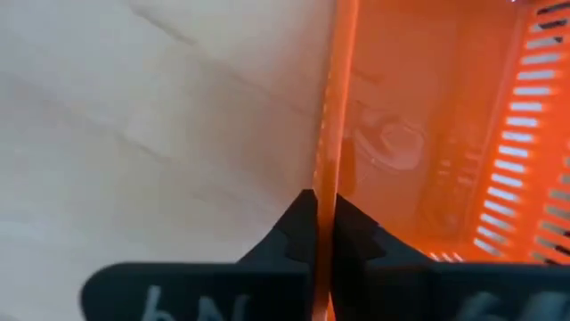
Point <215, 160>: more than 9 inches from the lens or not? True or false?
False

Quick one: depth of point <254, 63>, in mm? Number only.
122

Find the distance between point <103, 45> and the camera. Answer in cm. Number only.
11.1

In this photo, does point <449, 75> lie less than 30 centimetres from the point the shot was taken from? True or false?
True

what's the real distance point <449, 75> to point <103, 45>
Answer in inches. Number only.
6.4

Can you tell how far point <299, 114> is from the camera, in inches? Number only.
5.0

